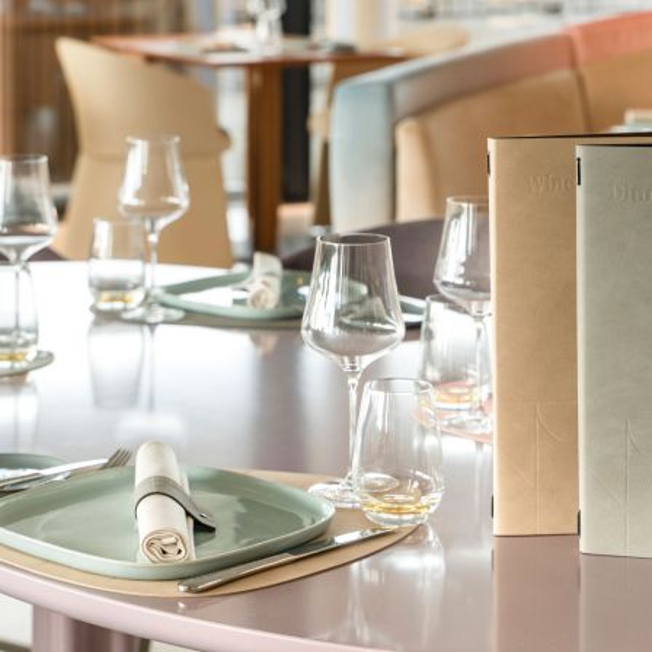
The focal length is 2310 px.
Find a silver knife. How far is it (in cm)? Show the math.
Location: (277, 559)
Opposite edges: (181, 588), (393, 530)
Span in pixels = √((393 − 181)² + (588 − 530)²) = 220 px
Physical span ≈ 16.1 cm
Distance = focal length × physical span ÷ span in pixels = 2310 × 16.1 ÷ 220 = 169.1 cm
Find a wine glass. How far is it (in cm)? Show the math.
Location: (351, 320)
Opposite edges: (339, 504), (357, 233)
Span in pixels = √((357 − 339)² + (504 − 233)²) = 272 px
Physical span ≈ 22.2 cm
Distance = focal length × physical span ÷ span in pixels = 2310 × 22.2 ÷ 272 = 188.5 cm
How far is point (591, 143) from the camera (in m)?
1.708
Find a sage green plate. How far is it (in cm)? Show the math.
Location: (259, 315)
Opposite edges: (160, 294), (422, 309)
Span in pixels = √((422 − 160)² + (309 − 294)²) = 262 px
Physical span ≈ 29.2 cm
Distance = focal length × physical span ÷ span in pixels = 2310 × 29.2 ÷ 262 = 257.5 cm
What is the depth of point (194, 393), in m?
2.197
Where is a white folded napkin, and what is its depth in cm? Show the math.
Location: (162, 508)
Opposite edges: (153, 441), (169, 562)
Span in pixels = √((169 − 153)² + (562 − 441)²) = 122 px
Physical span ≈ 9.0 cm
Distance = focal length × physical span ÷ span in pixels = 2310 × 9.0 ÷ 122 = 170.4 cm
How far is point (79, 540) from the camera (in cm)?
176.1
